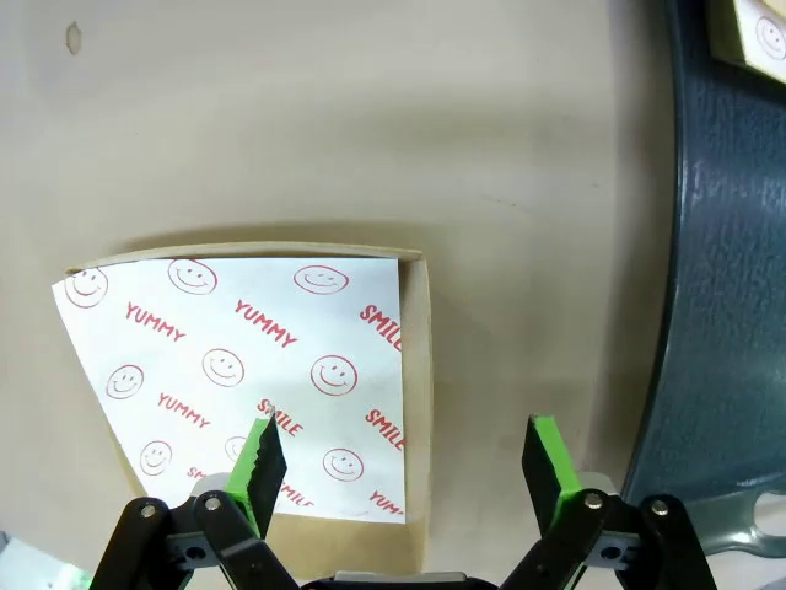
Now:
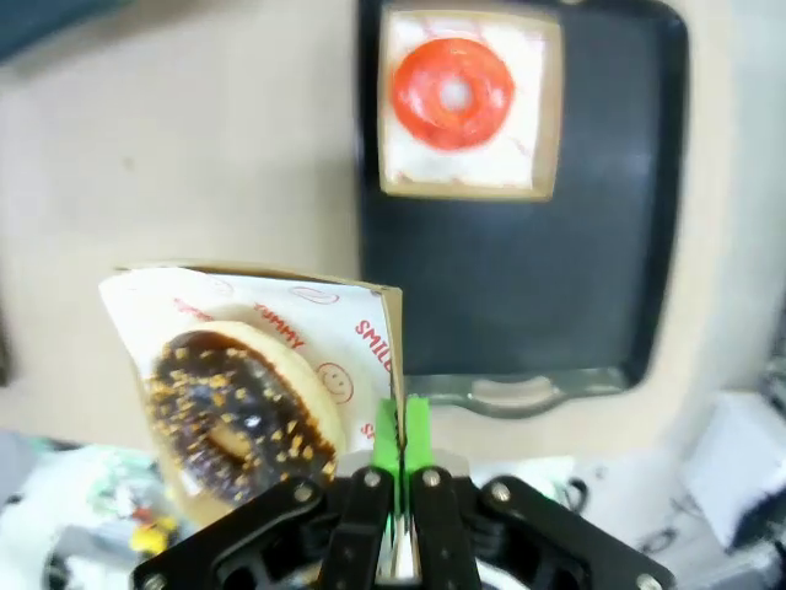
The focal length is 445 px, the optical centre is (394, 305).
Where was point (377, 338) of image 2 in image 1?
moved
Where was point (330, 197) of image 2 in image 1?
[573, 91]
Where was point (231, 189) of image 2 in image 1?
[308, 62]
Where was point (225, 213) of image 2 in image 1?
[287, 122]
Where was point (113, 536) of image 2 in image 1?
out of view
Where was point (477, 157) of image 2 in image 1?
out of view
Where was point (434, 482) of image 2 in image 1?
on the gripper
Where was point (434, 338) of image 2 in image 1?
[729, 428]
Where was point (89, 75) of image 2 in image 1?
out of view
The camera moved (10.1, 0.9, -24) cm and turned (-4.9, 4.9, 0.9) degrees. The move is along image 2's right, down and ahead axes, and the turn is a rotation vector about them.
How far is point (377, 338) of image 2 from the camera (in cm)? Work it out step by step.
Same point in image 1: it moved, so can't triangulate
Depth ≈ 15.1 cm
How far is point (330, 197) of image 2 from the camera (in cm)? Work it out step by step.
Same point in image 1: (573, 91)
Lens distortion: too large to triangulate
Depth ≈ 36.6 cm
